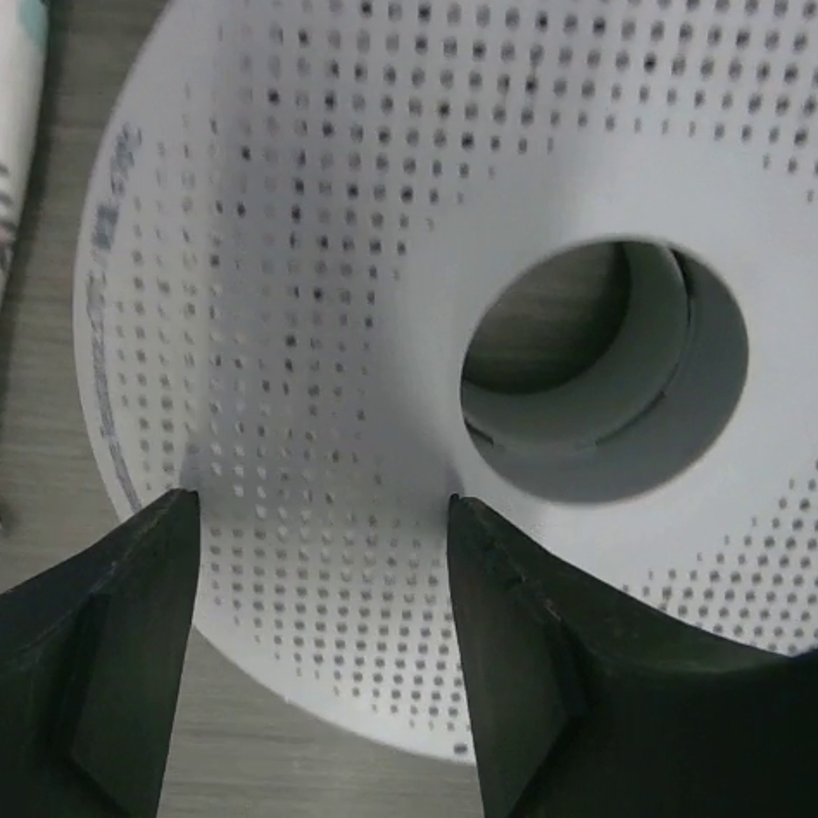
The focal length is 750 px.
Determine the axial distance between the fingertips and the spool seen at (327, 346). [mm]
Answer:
15 mm
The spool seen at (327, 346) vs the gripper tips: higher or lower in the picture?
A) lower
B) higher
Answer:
B) higher
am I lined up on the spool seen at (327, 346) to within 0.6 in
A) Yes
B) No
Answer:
B) No
